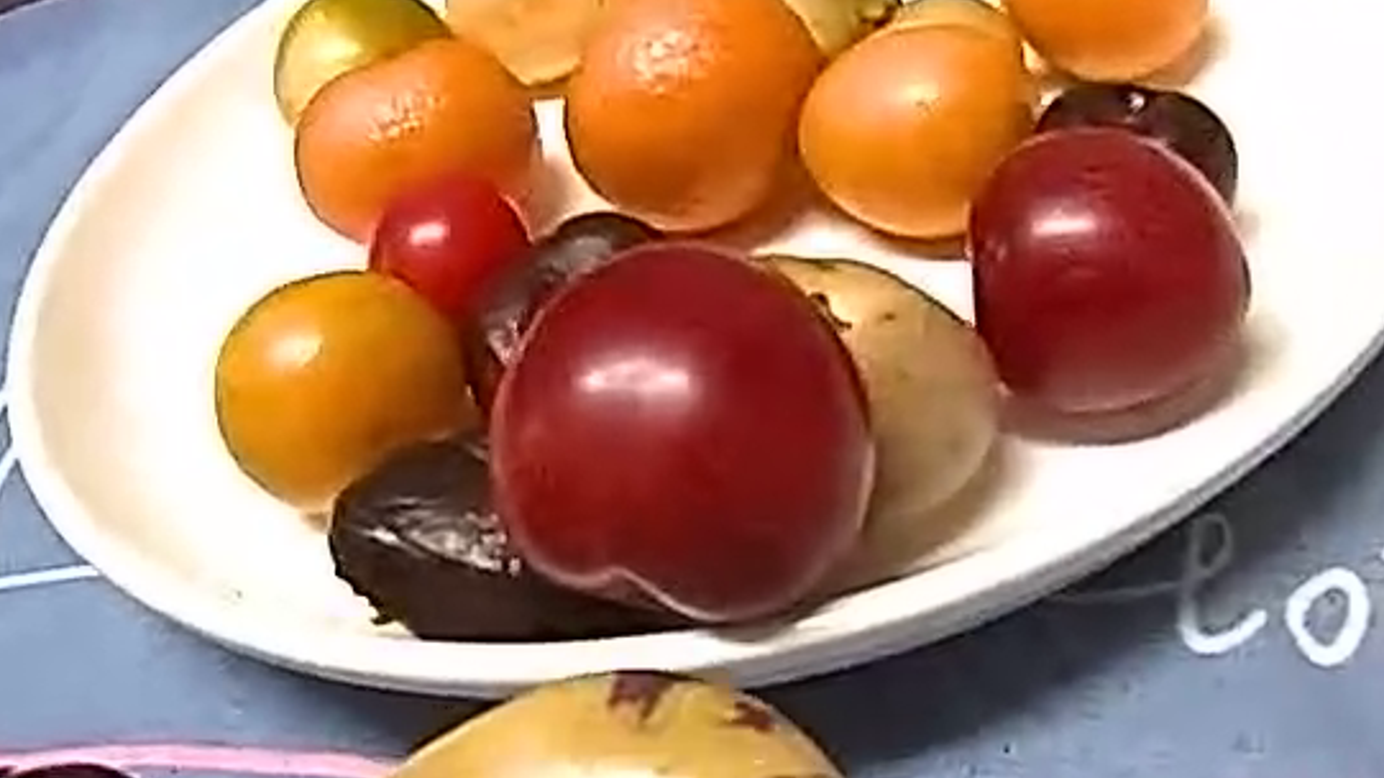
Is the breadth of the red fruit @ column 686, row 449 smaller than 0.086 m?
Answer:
yep
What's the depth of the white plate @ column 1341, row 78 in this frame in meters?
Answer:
0.236 m
